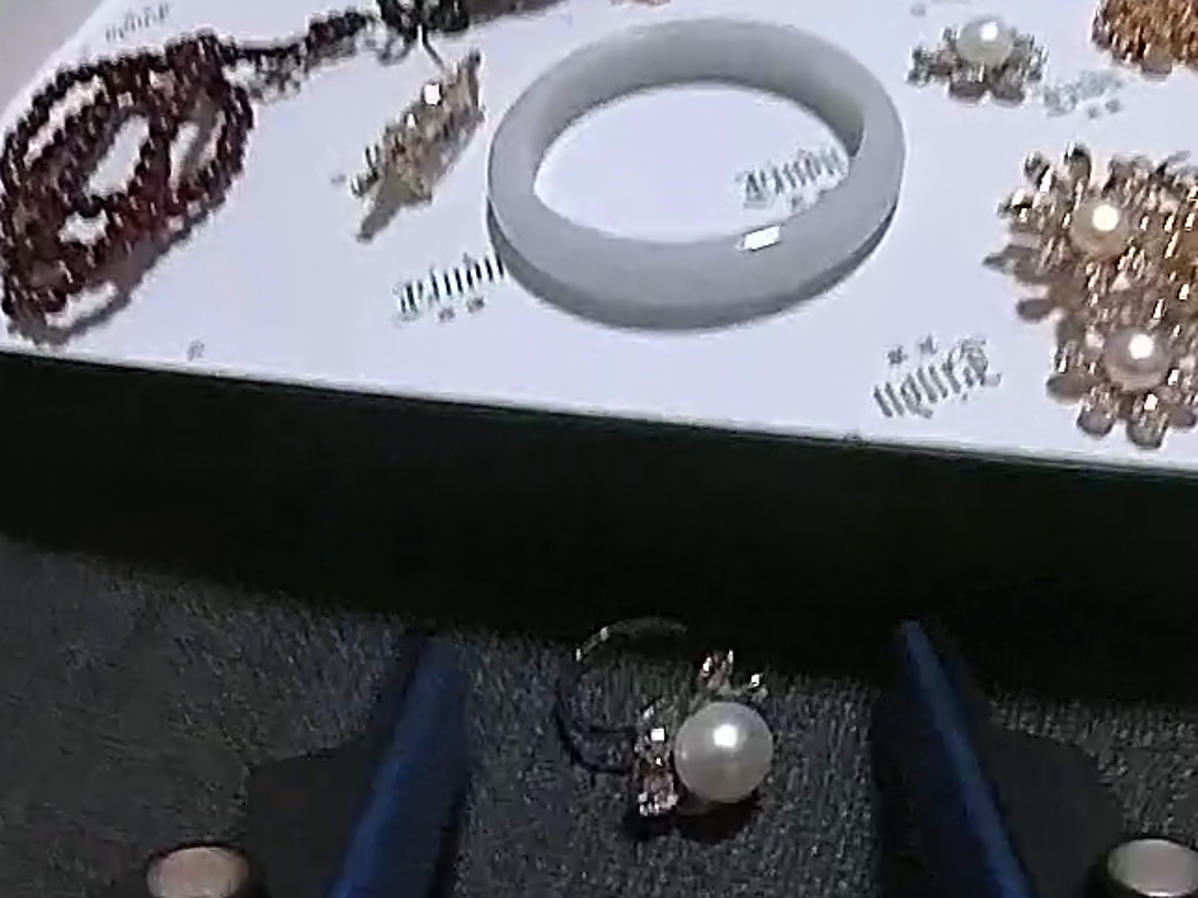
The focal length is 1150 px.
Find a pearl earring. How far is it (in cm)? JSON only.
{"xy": [698, 748], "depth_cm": 11.5}
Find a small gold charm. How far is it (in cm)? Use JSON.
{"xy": [1163, 17], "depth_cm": 20.5}
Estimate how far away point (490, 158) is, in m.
0.19
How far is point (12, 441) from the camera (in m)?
0.15
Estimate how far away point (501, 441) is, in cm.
12.0
